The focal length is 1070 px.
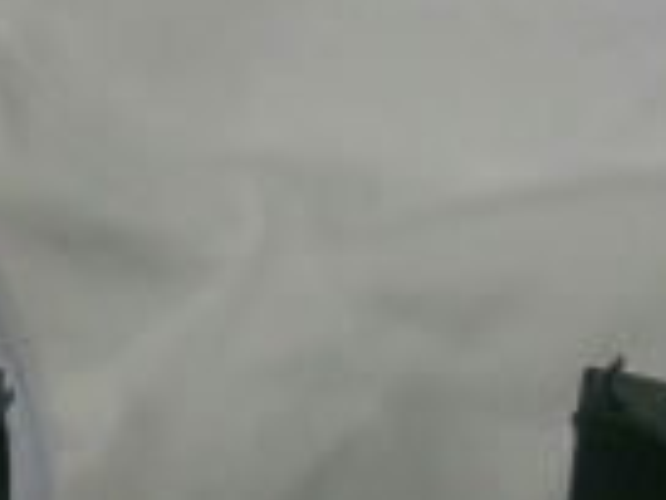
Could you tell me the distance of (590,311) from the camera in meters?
0.139

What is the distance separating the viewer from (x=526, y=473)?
13.0 cm

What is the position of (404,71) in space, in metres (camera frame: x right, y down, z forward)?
(0.009, -0.024, 0.151)

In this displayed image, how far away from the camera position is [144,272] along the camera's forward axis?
124 mm

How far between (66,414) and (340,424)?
0.109ft

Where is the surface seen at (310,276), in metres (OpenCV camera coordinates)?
(-0.003, 0.004, 0.136)

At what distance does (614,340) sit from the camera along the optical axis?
0.447 feet

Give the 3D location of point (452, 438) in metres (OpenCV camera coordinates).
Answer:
(0.014, 0.023, 0.130)

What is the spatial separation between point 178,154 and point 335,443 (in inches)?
1.72

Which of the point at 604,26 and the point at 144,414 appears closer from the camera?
the point at 144,414

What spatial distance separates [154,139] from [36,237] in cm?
2.1

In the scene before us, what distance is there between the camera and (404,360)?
0.434 feet

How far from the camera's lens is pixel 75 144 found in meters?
0.140

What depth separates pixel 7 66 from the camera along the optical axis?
0.145 m

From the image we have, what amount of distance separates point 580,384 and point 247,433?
0.135ft

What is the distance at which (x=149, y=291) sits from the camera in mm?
122

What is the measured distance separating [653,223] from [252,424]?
59 mm

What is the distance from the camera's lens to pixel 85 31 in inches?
5.85
